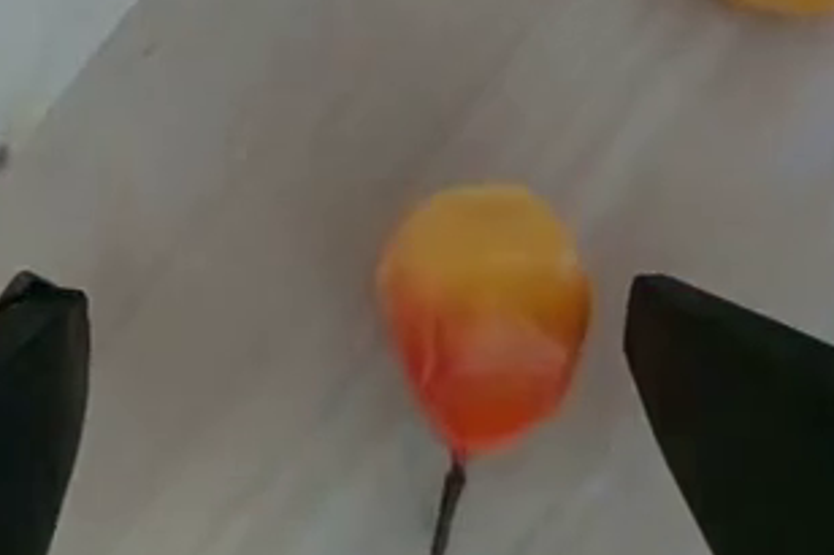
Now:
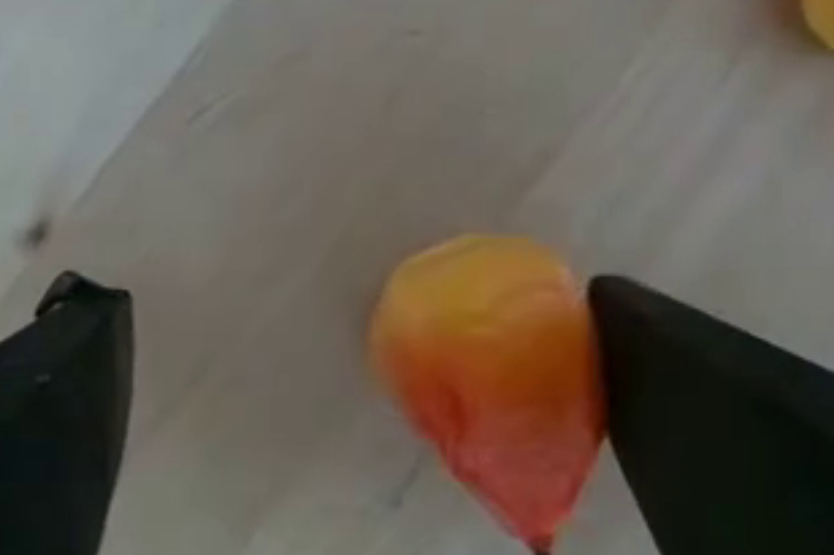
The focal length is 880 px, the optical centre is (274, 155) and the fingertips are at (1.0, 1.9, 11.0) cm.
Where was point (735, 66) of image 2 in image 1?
[650, 14]
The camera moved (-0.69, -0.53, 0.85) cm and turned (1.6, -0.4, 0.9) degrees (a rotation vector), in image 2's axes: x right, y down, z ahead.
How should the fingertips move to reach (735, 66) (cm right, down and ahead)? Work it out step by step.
In image 1: (650, 14)
Lens distortion: small
Without the rotation = (650, 14) rotated by (-1.6, 0.4, -0.9) degrees = (654, 33)
Shift in x = 654 - 735 = -81 px
Pixels from centre = 654 - 274 = 380 px
Depth = (focal length * move right - pixels from centre * move ahead) / shift = (880 * (-0.69) - 380 * 0.85) / (-81) = (-607.2 - 323) / (-81) = -930.2 / (-81) = 11.5 cm
Right of the camera = (x - centre x) * depth / focal length = (735 - 274) * 11.5 / 880 = 6.0 cm
Down from the camera = (y - centre y) * depth / focal length = (66 - 155) * 11.5 / 880 = -1.2 cm
Offset = (right, down, depth) - fingertips = (6.0, -1.2, 11.5) - (1.0, 1.9, 11.0) = (5.0, -3.1, 0.5) cm
Would the fingertips close on that exact spot? no
